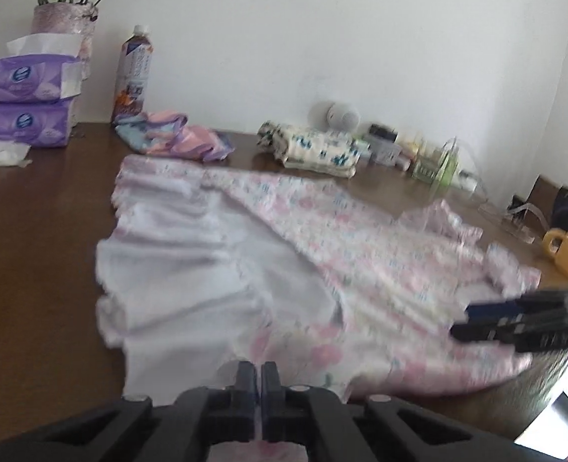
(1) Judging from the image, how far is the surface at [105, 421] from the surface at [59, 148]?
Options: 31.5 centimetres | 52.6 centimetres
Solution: 52.6 centimetres
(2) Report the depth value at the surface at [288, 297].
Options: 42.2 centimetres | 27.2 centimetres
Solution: 27.2 centimetres
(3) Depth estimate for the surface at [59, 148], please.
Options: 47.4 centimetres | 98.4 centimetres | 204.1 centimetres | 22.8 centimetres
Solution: 47.4 centimetres
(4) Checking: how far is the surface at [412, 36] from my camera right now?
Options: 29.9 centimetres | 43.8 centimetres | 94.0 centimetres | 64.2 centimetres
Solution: 94.0 centimetres
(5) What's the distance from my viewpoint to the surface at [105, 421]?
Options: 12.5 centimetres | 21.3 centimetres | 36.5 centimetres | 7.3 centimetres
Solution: 7.3 centimetres
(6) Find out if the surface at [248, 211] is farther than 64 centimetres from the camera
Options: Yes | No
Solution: No
